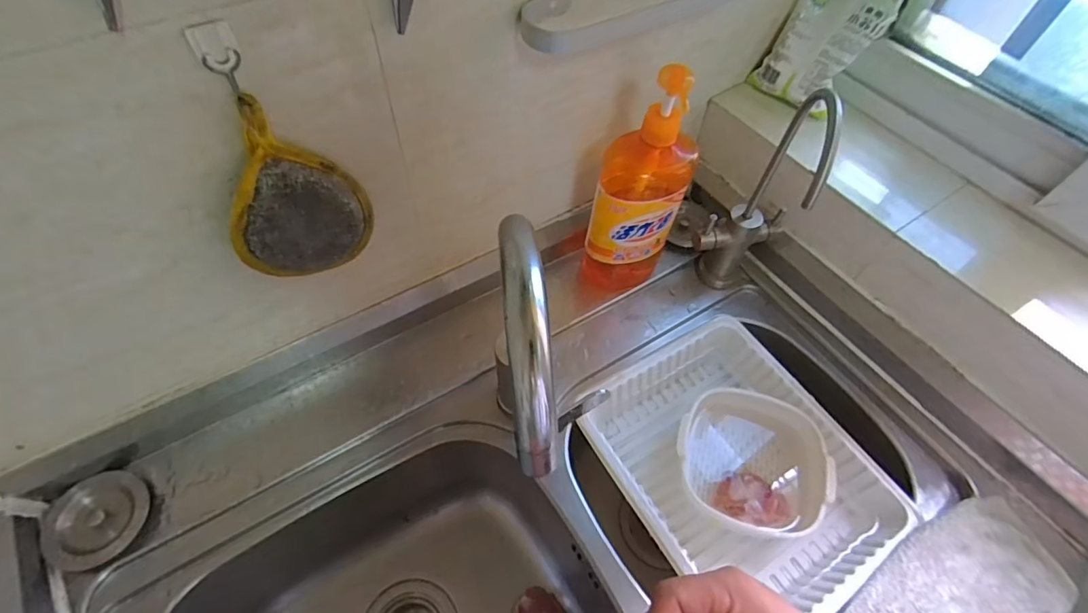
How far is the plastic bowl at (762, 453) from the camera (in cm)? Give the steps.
Opposite edges: (680, 460), (835, 461)
True span ≈ 17.6 cm
Apparent span = √((835 − 680)² + (461 − 460)²) = 155 px
Focal length ≈ 520 px
Distance = focal length × true span ÷ apparent span = 520 × 17.6 ÷ 155 = 59.0 cm
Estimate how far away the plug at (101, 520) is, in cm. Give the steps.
Opposite edges: (44, 558), (147, 483)
True span ≈ 11.8 cm
Apparent span = √((147 − 44)² + (558 − 483)²) = 127 px
Distance = focal length × true span ÷ apparent span = 520 × 11.8 ÷ 127 = 48.3 cm
